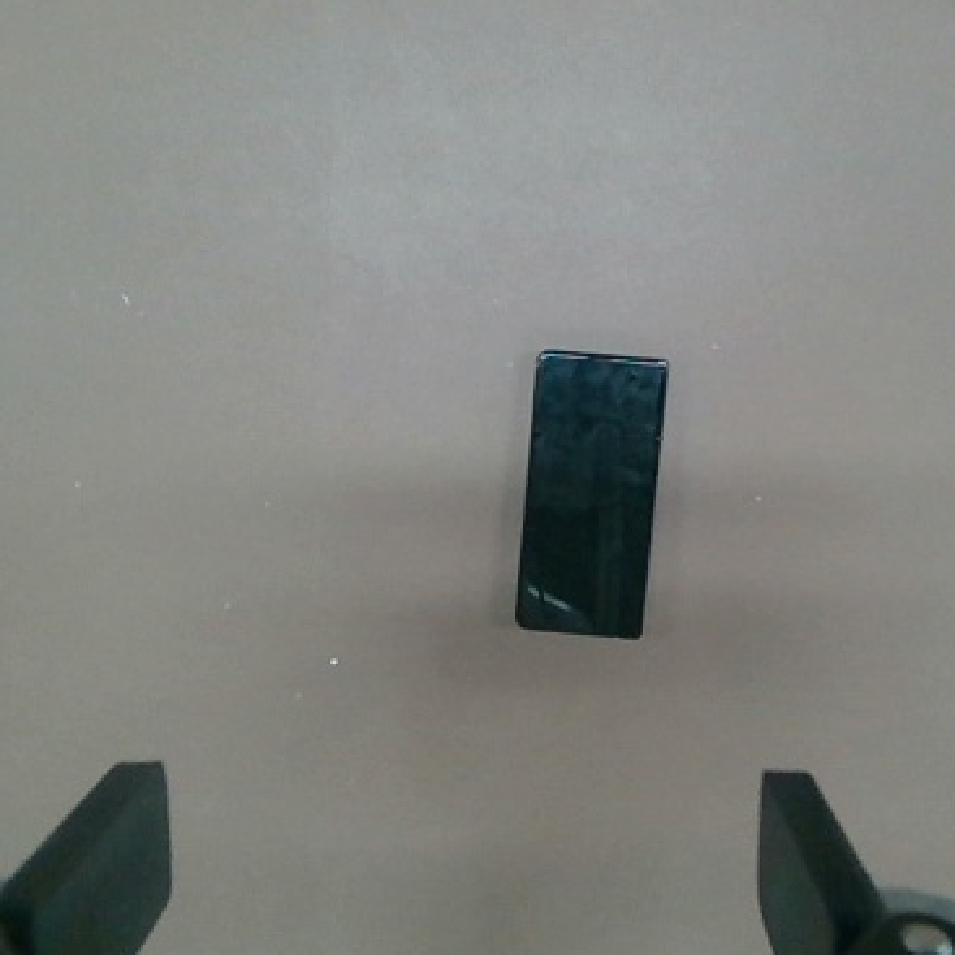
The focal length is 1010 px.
(1) How much farther forward along the gripper's axis is the phone near 594,495 than the fingertips (mm)?
Solution: 395 millimetres.
